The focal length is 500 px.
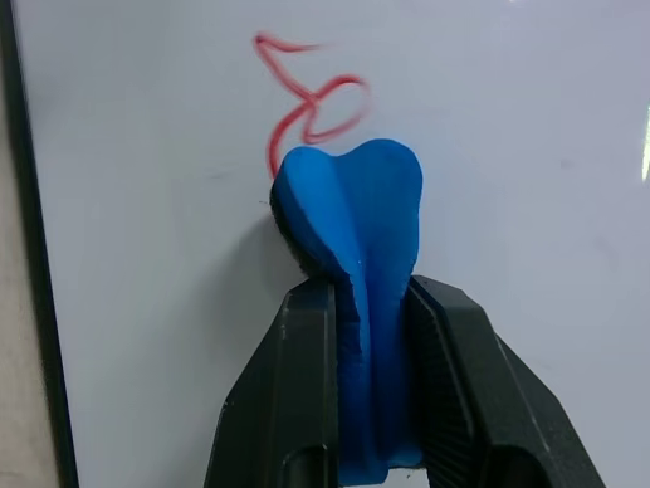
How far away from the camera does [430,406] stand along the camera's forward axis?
0.075 m

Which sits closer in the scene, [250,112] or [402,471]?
[402,471]

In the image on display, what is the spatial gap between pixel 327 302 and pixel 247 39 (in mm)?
86

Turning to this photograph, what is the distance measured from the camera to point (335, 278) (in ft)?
0.297

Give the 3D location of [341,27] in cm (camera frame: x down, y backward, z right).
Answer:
(-5.8, -13.3, 0.4)

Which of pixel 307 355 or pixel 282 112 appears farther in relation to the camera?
pixel 282 112

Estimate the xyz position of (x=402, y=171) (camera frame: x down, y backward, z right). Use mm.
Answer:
(-15, -103, 16)

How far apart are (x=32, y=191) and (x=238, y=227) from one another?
66mm

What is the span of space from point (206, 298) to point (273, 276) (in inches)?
0.69

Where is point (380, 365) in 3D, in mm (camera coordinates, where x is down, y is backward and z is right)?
(20, -84, 9)

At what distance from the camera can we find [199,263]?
0.401ft

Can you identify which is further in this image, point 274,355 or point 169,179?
point 169,179

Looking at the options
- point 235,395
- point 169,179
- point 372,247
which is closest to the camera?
point 235,395

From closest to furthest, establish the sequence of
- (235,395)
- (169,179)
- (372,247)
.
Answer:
(235,395), (372,247), (169,179)

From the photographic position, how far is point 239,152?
0.126m

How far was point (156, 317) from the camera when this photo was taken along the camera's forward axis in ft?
0.403

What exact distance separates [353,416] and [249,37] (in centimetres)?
10.1

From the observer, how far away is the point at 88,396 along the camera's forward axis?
0.419ft

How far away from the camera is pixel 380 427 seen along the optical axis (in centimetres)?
8.1

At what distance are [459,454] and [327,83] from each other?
9.7 cm

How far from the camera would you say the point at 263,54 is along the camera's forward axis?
0.131 m

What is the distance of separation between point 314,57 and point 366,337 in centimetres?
8.1

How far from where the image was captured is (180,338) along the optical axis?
0.397ft
